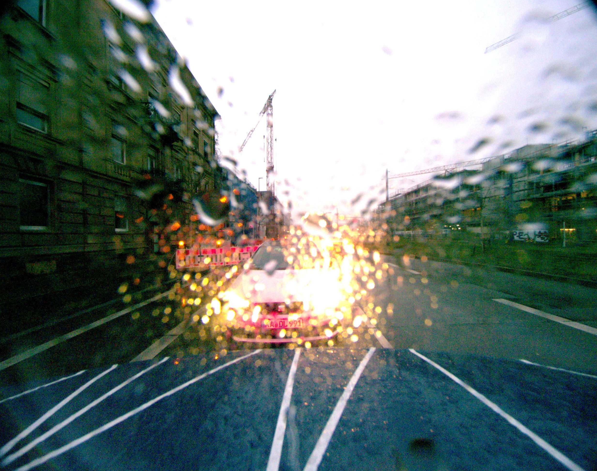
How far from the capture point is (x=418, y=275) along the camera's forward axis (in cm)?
811

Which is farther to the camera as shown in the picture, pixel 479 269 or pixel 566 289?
pixel 479 269

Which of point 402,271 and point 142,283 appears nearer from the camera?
point 142,283

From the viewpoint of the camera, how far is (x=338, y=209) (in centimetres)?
6757

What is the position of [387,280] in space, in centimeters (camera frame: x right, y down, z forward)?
(306, 154, 749)

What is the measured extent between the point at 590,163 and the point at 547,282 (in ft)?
164

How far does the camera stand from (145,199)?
13042 millimetres

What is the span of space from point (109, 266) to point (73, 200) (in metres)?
3.32

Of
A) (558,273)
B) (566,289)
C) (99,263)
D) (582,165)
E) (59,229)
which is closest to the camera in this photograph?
(566,289)

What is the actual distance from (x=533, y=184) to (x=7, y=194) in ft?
227

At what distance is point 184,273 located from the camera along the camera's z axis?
1018 cm

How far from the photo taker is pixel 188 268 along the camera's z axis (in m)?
10.4

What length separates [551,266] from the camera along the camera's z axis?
10.1 m

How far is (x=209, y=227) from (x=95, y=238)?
13.1 m

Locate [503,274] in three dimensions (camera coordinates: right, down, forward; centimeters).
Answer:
(716, 134, 757)

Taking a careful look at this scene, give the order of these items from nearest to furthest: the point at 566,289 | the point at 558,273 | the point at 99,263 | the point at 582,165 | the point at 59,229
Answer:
the point at 566,289 < the point at 558,273 < the point at 59,229 < the point at 99,263 < the point at 582,165

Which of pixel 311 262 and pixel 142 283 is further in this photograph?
pixel 142 283

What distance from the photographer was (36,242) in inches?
311

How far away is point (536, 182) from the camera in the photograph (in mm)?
44623

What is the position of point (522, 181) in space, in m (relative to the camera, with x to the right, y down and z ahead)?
(47.00, -11.34, 45.82)

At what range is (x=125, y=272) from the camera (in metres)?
9.75

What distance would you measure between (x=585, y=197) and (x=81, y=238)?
68.2m

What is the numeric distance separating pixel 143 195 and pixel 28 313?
9202 millimetres
